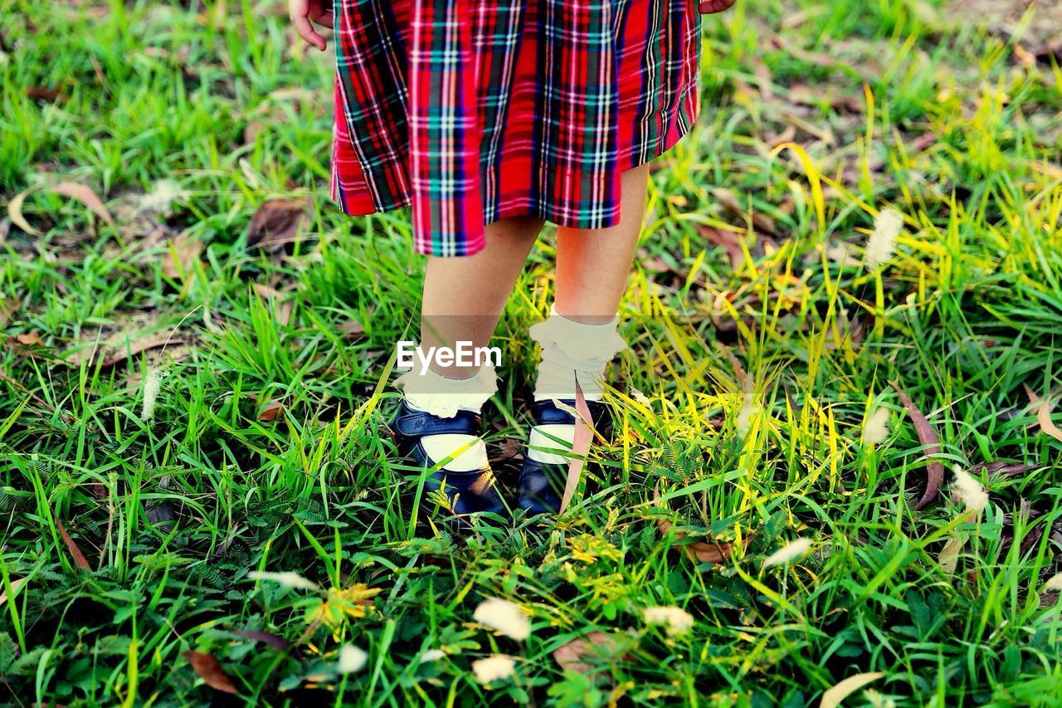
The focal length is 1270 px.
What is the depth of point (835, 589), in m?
1.03
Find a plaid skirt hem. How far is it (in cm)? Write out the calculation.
Position in the image: (527, 204)
Edge pixels: (329, 195), (689, 131)
Apparent size = √((689 − 329)² + (195 − 131)²) = 366 px
Actual size ≈ 30.6 cm
Depth = focal length × actual size ÷ apparent size = 1270 × 30.6 ÷ 366 = 106.2 cm
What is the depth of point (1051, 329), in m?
1.29
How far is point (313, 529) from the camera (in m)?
1.11
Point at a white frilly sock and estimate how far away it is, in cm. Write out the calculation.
Position in the image: (564, 371)
Edge pixels: (543, 462), (583, 323)
Apparent size = √((583 − 543)² + (462 − 323)²) = 145 px
Actual size ≈ 13.7 cm
Depth = focal length × actual size ÷ apparent size = 1270 × 13.7 ÷ 145 = 120.0 cm
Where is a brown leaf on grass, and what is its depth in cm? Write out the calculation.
Position in the image: (577, 446)
Edge pixels: (562, 512), (577, 381)
Apparent size = √((577 − 562)² + (512 − 381)²) = 132 px
Actual size ≈ 12.0 cm
Depth = focal length × actual size ÷ apparent size = 1270 × 12.0 ÷ 132 = 115.5 cm
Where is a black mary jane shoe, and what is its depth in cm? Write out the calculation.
Position in the image: (447, 480)
Edge pixels: (401, 405), (493, 512)
Apparent size = √((493 − 401)² + (512 − 405)²) = 141 px
Actual size ≈ 12.9 cm
Depth = focal length × actual size ÷ apparent size = 1270 × 12.9 ÷ 141 = 116.2 cm
